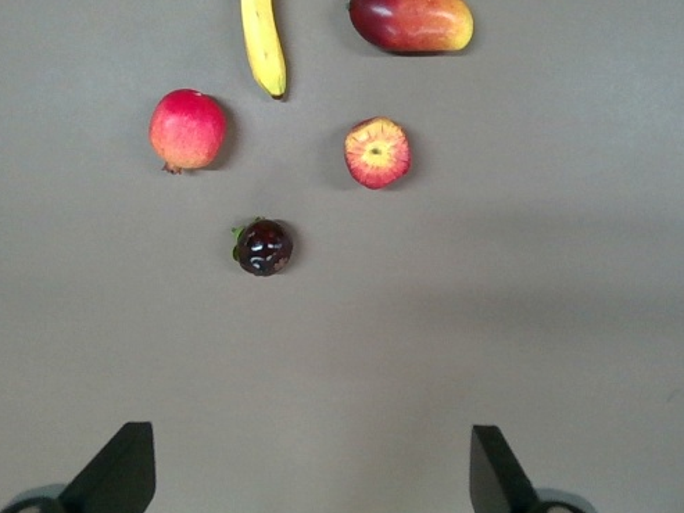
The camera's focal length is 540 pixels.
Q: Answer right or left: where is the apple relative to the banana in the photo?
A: right
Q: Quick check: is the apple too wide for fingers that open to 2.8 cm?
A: Yes.
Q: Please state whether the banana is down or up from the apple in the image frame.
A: up
